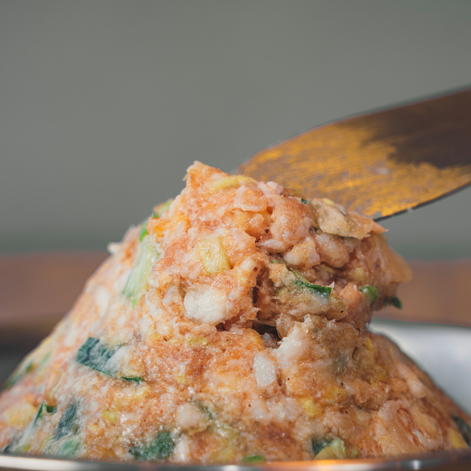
Please tell me whether the chopped green onion piece at (x=141, y=270) or point (x=247, y=166) is farther from the camera.
Answer:
My answer is point (x=247, y=166).
Camera distance of the yellow vegetable piece at (x=230, y=182)?
Answer:
Approximately 5.7in.
Which one is farther, camera-wise: the white fat chunk at (x=206, y=305) or point (x=392, y=127)?
Answer:
Farther: point (x=392, y=127)
What's the camera's distance to point (x=165, y=307)?
Answer:
5.4in or so.
